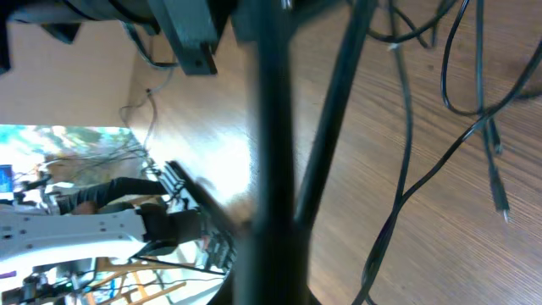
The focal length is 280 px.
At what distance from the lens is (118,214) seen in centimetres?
42.4

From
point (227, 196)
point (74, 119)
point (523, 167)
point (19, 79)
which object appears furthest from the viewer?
point (74, 119)

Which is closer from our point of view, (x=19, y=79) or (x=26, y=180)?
(x=19, y=79)

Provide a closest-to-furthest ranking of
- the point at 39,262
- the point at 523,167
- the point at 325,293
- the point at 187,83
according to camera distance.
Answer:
1. the point at 523,167
2. the point at 39,262
3. the point at 325,293
4. the point at 187,83

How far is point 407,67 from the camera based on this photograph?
30.9cm

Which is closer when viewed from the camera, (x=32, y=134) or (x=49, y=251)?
(x=49, y=251)

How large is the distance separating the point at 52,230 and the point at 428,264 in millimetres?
448

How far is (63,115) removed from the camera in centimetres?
79.7

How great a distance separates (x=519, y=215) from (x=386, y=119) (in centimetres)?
15.2

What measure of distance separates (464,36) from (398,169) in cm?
15.1

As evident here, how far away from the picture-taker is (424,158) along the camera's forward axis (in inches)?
11.78

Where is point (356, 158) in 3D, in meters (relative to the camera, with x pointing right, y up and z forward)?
(0.113, -0.009, 0.355)

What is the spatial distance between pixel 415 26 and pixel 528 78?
0.383 feet

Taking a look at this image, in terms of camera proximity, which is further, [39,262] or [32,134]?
[32,134]

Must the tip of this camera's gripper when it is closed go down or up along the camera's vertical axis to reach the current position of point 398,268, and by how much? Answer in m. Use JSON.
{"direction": "down", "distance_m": 0.103}

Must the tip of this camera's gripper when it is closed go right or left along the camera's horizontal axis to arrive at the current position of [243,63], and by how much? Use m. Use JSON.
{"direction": "left", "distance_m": 0.046}

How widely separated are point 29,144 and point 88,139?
1.323 ft

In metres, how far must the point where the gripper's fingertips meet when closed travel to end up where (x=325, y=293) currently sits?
0.35

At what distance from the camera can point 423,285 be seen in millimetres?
303

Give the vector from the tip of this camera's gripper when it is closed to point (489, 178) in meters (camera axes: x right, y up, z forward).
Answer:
(0.212, 0.009, 0.166)

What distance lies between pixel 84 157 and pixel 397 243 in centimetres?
268.1

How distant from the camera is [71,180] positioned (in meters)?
2.13

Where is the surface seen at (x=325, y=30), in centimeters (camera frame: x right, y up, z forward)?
(7.9, 16.8, 38.0)

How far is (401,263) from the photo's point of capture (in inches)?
12.53

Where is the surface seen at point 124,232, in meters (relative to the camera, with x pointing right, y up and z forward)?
(-0.216, -0.121, 0.410)

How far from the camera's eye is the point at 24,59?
2.251ft

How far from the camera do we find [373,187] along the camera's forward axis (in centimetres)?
34.0
